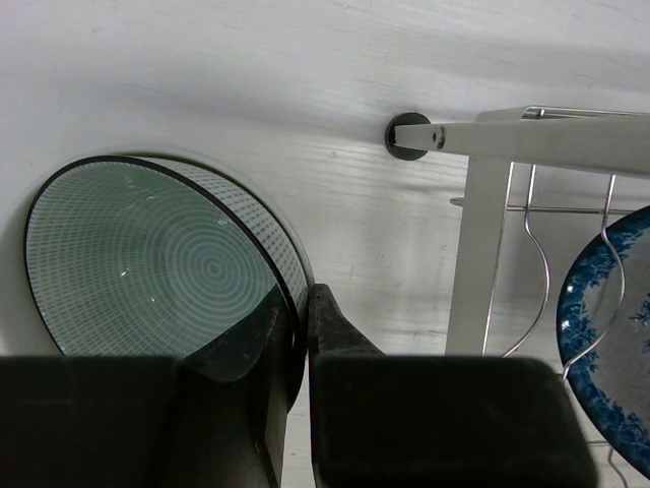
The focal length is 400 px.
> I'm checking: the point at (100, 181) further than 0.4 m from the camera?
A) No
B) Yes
A
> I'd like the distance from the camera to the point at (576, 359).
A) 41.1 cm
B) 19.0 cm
B
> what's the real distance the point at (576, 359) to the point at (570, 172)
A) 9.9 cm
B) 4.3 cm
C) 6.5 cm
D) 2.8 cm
A
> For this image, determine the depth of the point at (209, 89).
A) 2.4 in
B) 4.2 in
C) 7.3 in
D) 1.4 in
C
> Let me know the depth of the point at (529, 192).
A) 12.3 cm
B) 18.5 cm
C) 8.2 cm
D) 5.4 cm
B
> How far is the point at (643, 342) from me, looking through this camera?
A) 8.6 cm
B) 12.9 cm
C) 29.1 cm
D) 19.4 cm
D
